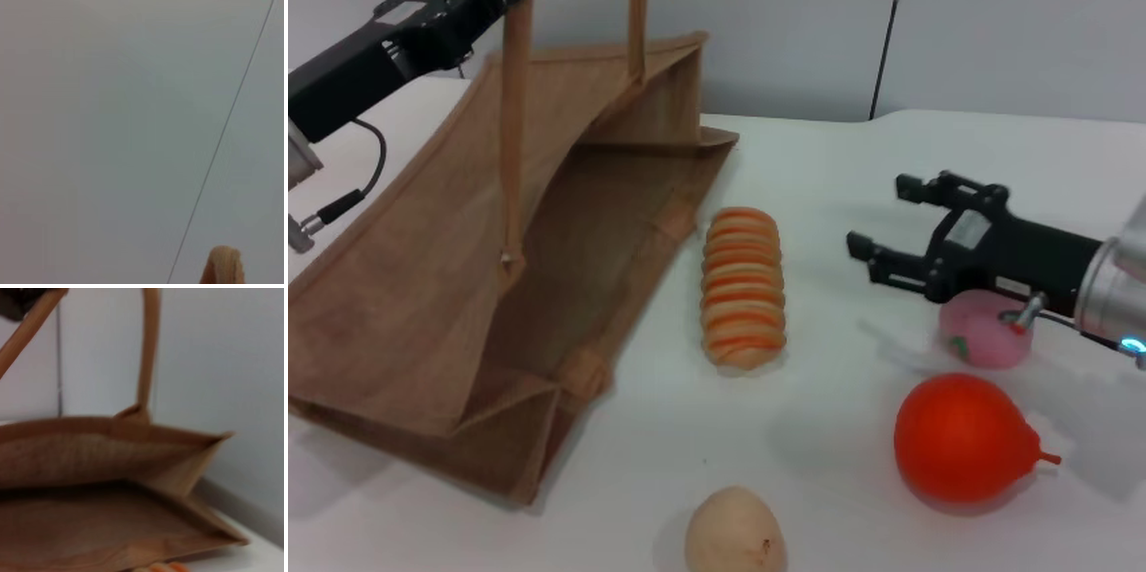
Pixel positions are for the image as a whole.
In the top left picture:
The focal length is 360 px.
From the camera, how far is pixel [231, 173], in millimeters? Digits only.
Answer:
544
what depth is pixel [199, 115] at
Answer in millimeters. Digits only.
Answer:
497
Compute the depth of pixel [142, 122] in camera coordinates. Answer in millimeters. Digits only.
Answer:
441
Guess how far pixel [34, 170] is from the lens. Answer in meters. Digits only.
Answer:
0.370
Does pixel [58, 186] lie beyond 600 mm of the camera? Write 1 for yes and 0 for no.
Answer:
0
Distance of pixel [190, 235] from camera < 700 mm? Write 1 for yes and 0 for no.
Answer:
1
